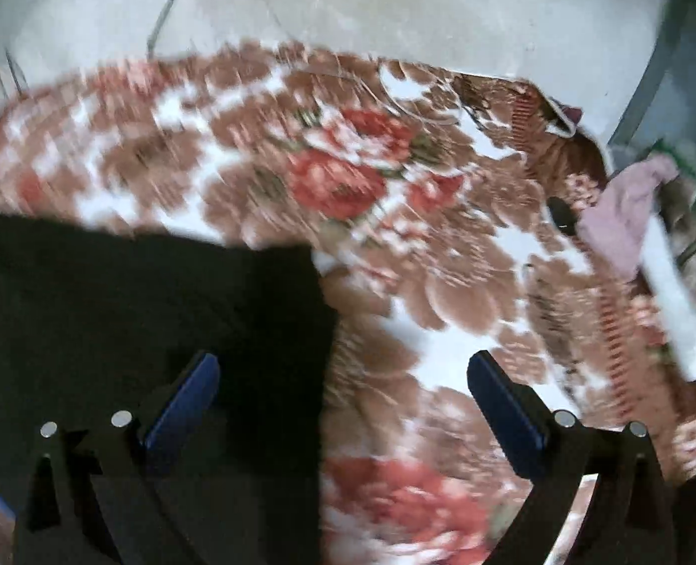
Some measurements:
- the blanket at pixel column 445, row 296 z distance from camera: 0.321 m
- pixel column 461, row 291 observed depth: 0.330 m
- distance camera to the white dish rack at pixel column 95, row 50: not visible
